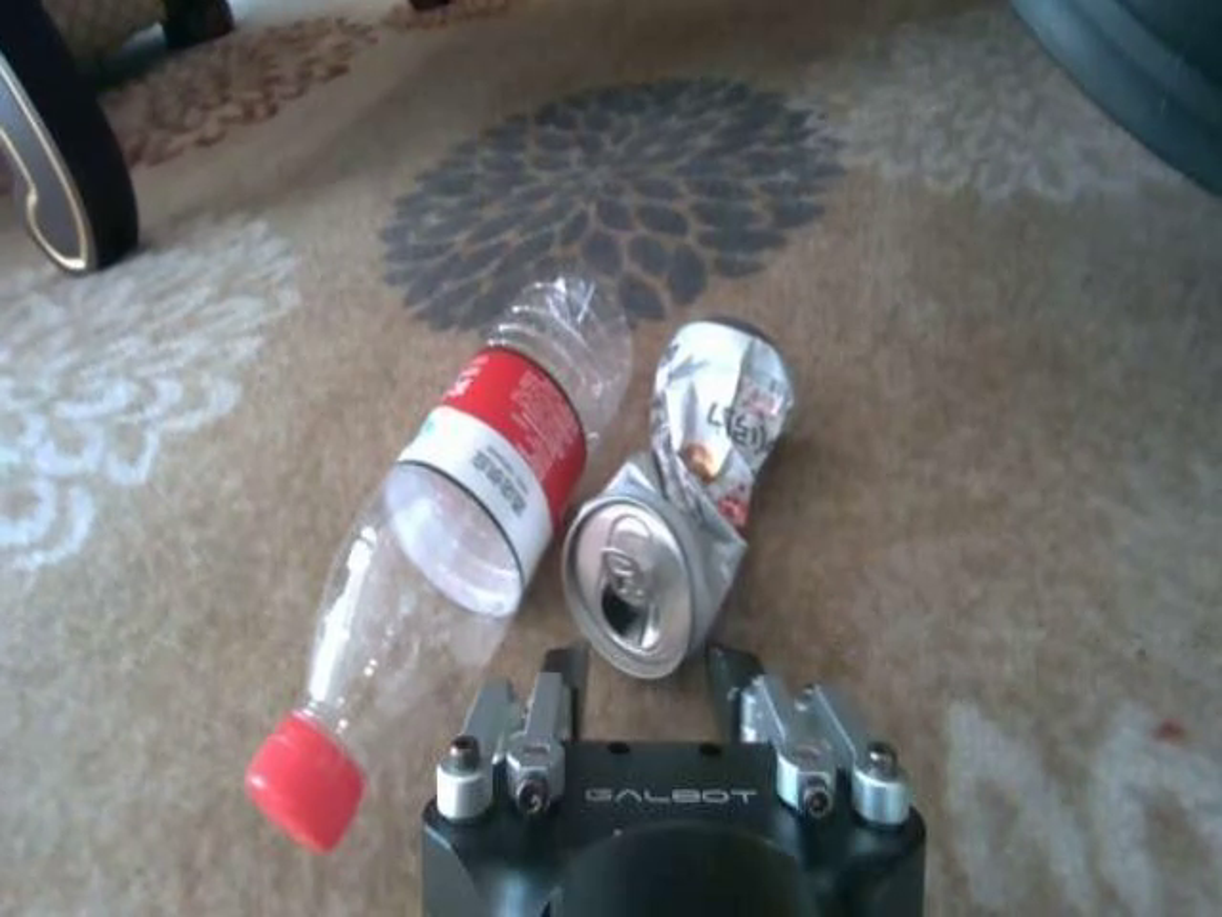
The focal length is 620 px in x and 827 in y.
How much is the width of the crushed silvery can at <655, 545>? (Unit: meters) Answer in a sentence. The breadth of the crushed silvery can at <655, 545> is about 0.052 m.
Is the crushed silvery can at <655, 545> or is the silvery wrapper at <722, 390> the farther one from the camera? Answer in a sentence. Given the crushed silvery can at <655, 545> and the silvery wrapper at <722, 390>, the farther one from the lens is the silvery wrapper.
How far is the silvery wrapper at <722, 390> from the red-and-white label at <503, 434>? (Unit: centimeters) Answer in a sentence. The silvery wrapper at <722, 390> and the red-and-white label at <503, 434> are 8.8 cm apart.
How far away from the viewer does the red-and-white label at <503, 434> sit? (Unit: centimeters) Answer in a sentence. The red-and-white label at <503, 434> sits 23.2 cm from the camera.
